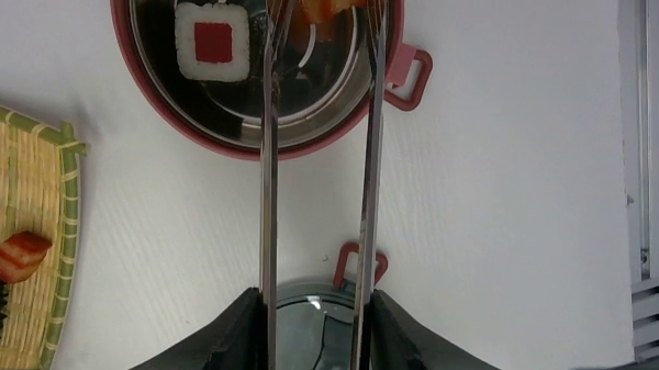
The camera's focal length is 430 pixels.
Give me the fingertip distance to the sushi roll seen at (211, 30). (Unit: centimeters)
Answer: 17.7 centimeters.
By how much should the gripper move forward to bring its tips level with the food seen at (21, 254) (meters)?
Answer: 0.092 meters.
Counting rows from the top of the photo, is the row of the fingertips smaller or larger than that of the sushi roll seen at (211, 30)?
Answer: Larger.
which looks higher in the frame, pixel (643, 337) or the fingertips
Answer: The fingertips.
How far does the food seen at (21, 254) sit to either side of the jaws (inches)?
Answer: 7.5 inches left.
